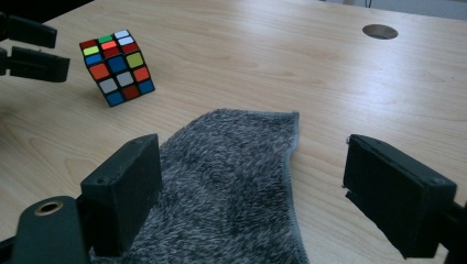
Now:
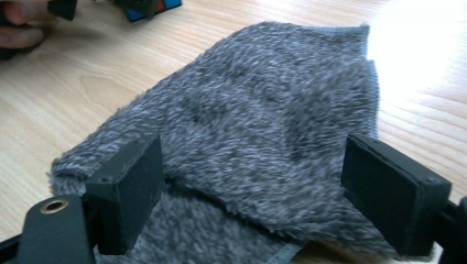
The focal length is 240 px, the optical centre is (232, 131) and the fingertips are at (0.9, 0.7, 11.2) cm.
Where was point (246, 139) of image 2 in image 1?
[191, 222]
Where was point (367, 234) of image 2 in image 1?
out of view
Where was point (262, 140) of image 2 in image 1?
[204, 221]
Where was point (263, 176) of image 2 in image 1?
[202, 254]
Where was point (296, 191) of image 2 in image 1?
[229, 263]
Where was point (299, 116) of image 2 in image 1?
[237, 196]
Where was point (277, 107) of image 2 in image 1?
[222, 186]
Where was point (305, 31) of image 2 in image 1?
[250, 116]
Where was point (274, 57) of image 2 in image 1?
[223, 143]
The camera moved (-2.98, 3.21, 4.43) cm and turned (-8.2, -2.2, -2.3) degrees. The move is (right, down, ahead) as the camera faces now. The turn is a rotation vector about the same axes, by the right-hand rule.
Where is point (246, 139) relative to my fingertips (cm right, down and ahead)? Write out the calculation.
In image 1: (191, 222)
Lens distortion: small
With the camera's turn undone = (191, 222) rotated by (8.2, 2.2, 2.3) degrees = (199, 183)
Disparity in x = 199 − 246 = -47 px
Pixels from centre = 199 − 232 = -33 px
Depth = (focal length × move right − pixels from centre × move ahead) / disparity = (240 × (-2.98) − (-33) × 4.43) / (-47) = (-715.2 − (-146.19)) / (-47) = -569.01 / (-47) = 12.1 cm
Right of the camera = (x − centre x) × depth / focal length = (246 − 232) × 12.1 / 240 = 0.7 cm
Down from the camera = (y − centre y) × depth / focal length = (139 − 131) × 12.1 / 240 = 0.4 cm
From the fingertips = (right, down, depth) − fingertips = (0.7, 0.4, 12.1) − (0.9, 0.7, 11.2) = (-0.2, -0.3, 0.9) cm
Would the fingertips close on that exact spot? maybe
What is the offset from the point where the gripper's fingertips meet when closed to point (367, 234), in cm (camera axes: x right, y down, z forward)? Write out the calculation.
In image 1: out of view, so can't triangulate
Depth ≈ 8.5 cm
Right of the camera = (x − centre x) × depth / focal length = (367 − 232) × 8.5 / 240 = 4.8 cm
Down from the camera = (y − centre y) × depth / focal length = (234 − 131) × 8.5 / 240 = 3.6 cm
From the fingertips = (right, down, depth) − fingertips = (4.8, 3.6, 8.5) − (0.9, 0.7, 11.2) = (3.9, 2.9, -2.7) cm
Would the fingertips close on that exact spot? no
